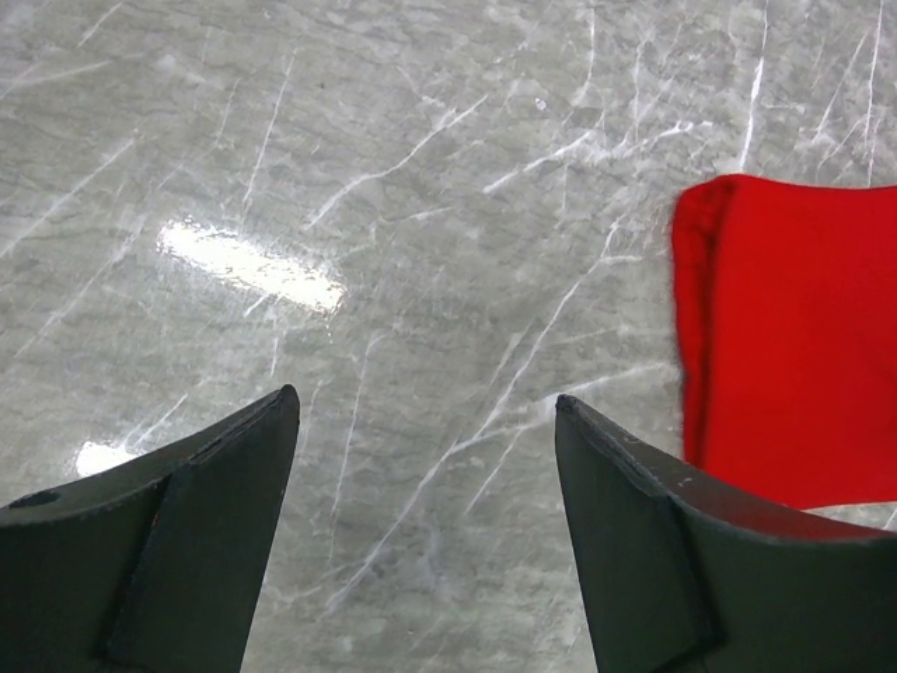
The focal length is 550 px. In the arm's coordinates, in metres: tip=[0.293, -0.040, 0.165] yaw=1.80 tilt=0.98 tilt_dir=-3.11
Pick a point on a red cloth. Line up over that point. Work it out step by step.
Red cloth: pixel (786, 267)
Where the gripper would land: (357, 392)
Offset right in the image ~ 0.280 m
Offset up in the image ~ 0.083 m
Image right, in the arm's axes = (cos(yaw), sin(yaw)) = (cos(1.80), sin(1.80)) = (-0.227, 0.974)
Image up, in the arm's axes = (-sin(yaw), cos(yaw)) = (-0.974, -0.227)
Move = offset right * image right + offset up * image up = 0.280 * (-0.227, 0.974) + 0.083 * (-0.974, -0.227) = (-0.144, 0.254) m
Goal = tip + move = (0.293, -0.040) + (-0.144, 0.254) = (0.149, 0.214) m
Distance to move = sqrt((-0.144)**2 + 0.254**2) = 0.292 m
Lined up before moving (within 0.02 m)? 0.292 >= 0.02, so no
